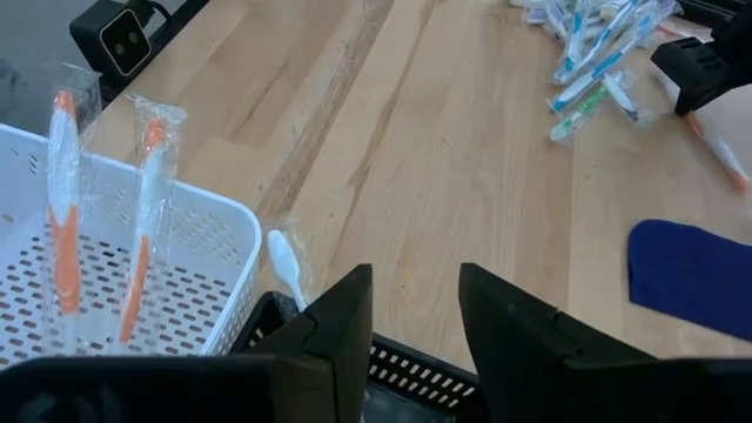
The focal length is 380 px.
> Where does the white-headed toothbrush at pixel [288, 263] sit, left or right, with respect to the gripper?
Left
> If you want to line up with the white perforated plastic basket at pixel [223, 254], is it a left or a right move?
Left
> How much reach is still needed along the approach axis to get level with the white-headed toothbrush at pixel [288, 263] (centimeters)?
9.4 centimetres
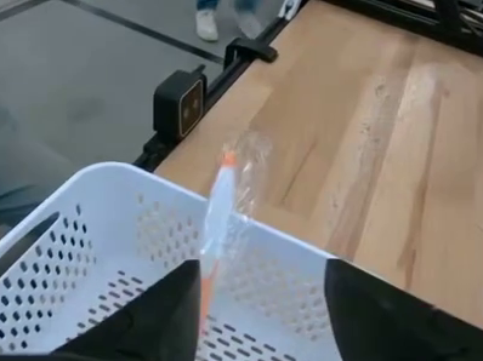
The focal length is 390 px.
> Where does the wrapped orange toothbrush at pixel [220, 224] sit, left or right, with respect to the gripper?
Left
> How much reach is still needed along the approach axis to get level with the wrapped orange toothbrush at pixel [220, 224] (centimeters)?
9.3 centimetres
